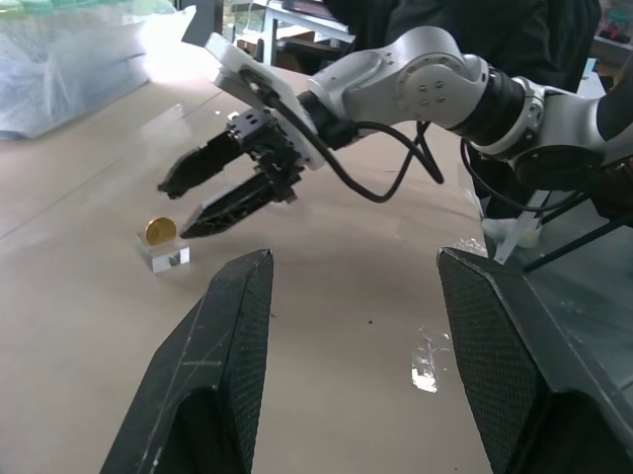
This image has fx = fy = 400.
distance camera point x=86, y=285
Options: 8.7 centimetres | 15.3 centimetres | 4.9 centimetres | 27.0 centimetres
27.0 centimetres
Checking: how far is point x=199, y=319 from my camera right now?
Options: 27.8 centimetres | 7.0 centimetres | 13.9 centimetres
7.0 centimetres
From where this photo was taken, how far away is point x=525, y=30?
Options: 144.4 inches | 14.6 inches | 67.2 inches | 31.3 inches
31.3 inches
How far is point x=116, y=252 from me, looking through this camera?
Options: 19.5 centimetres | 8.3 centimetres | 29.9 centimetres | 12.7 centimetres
29.9 centimetres
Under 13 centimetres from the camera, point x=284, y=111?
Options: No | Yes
No
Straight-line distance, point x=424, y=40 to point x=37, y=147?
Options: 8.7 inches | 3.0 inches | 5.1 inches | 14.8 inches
14.8 inches
